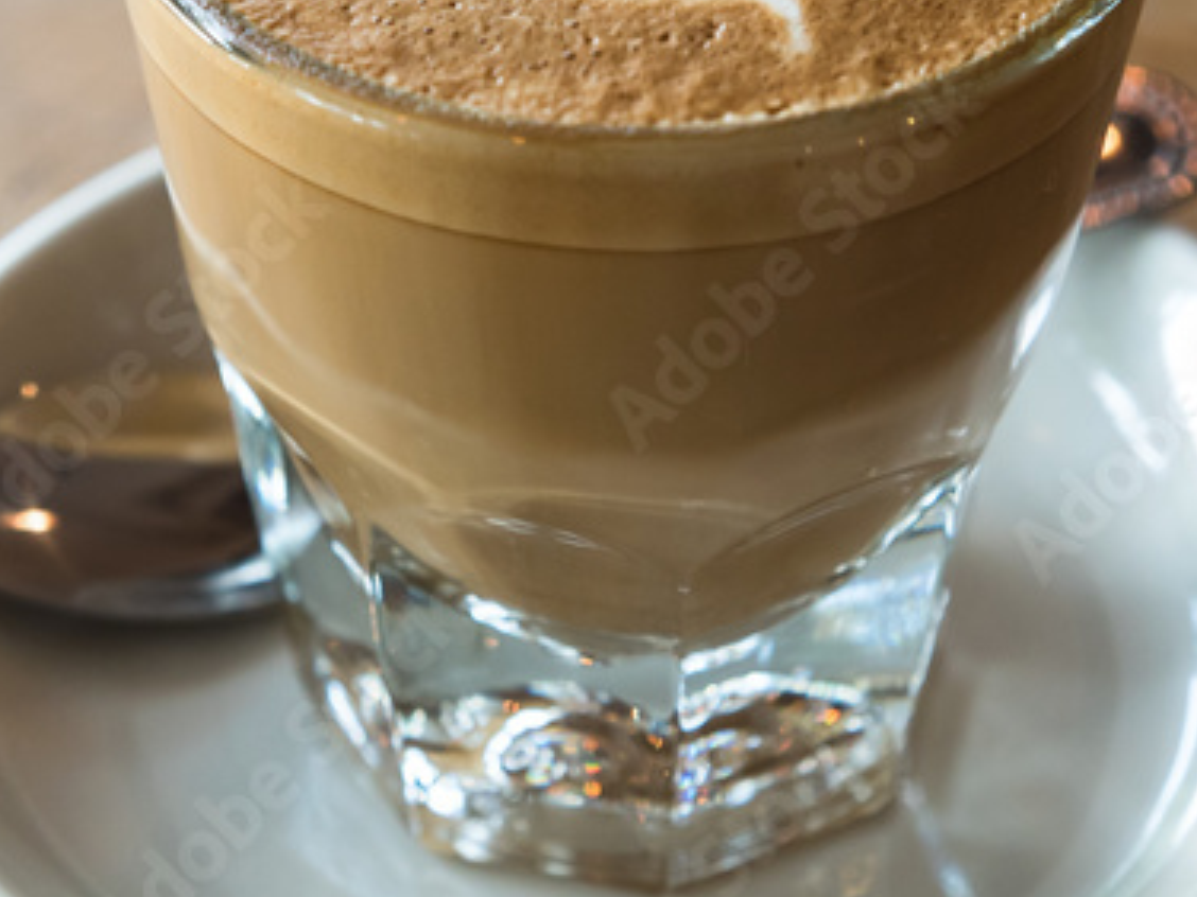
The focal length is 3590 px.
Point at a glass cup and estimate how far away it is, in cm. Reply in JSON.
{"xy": [616, 399], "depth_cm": 26.6}
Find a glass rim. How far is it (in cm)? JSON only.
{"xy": [466, 116], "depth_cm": 24.9}
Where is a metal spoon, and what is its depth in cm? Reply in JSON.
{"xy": [183, 446], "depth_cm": 33.0}
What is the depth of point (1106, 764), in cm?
30.4
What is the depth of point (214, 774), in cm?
30.8
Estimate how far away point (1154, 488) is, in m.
0.324
